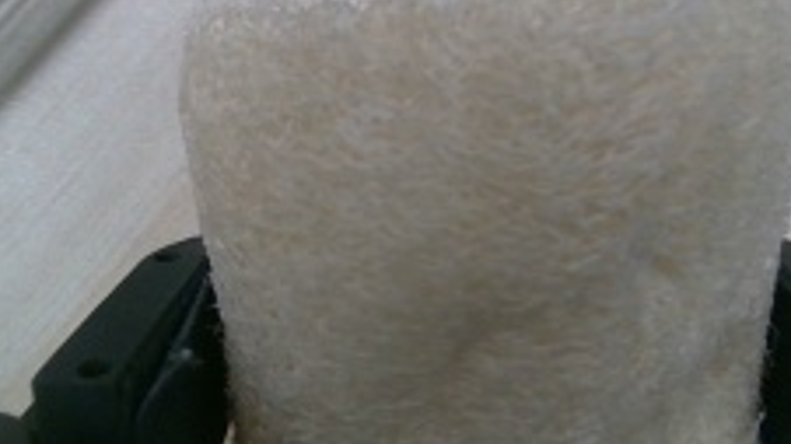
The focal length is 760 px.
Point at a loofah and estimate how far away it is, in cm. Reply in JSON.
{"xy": [491, 162], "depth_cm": 6.3}
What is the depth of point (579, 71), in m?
0.061
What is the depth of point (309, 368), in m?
0.073
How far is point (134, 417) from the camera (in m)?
0.067
